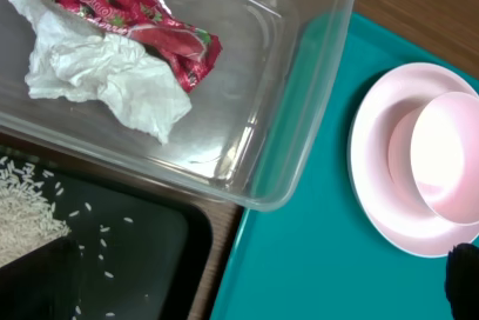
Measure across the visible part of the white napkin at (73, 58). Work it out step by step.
True size: about 5.7 cm
Opposite edges: (47, 98), (95, 27)
Size in pixels = sqrt((95 - 47)^2 + (98 - 27)^2) = 86 px
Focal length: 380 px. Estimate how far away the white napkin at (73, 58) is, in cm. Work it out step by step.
Distance from the camera = focal length * true size / size in pixels = 380 * 5.7 / 86 = 25.2 cm
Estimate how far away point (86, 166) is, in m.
0.28
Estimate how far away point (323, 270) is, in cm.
34.0
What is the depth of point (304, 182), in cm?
34.3
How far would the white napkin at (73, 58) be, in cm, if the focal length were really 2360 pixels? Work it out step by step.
Distance from the camera = focal length * true size / size in pixels = 2360 * 5.7 / 86 = 156.4 cm
